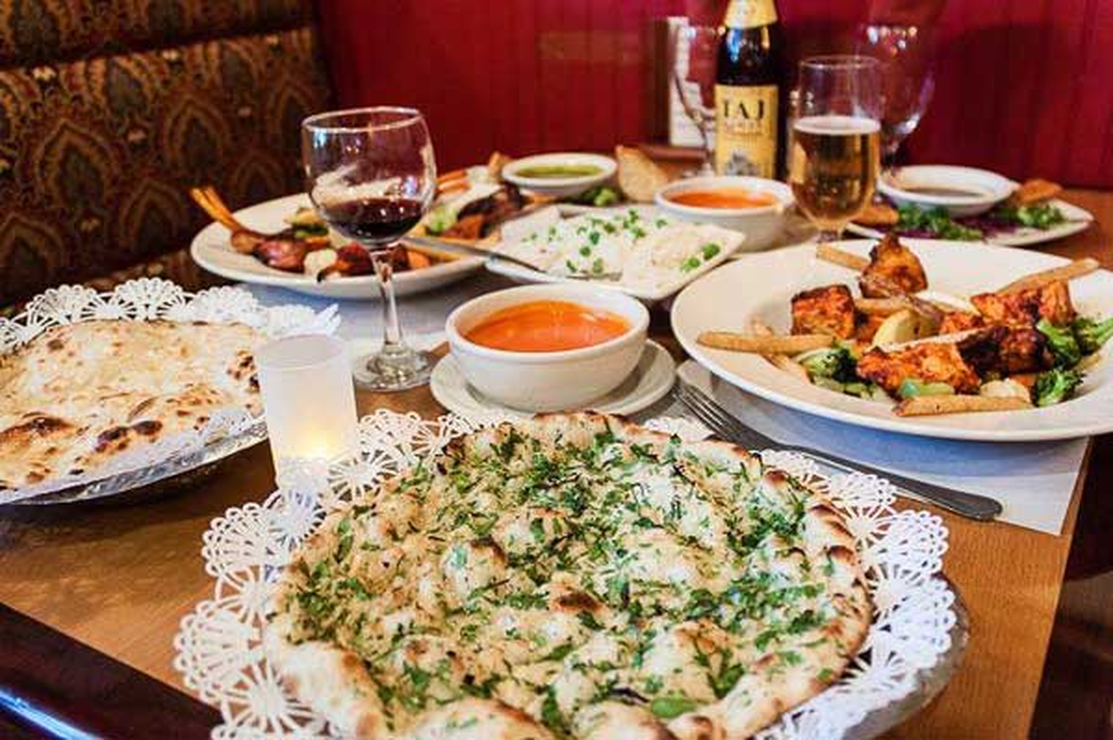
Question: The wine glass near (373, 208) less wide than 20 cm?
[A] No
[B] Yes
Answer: B

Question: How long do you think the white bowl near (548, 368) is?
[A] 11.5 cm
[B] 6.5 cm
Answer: A

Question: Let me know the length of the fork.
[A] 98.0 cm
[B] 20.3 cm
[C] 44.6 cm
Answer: B

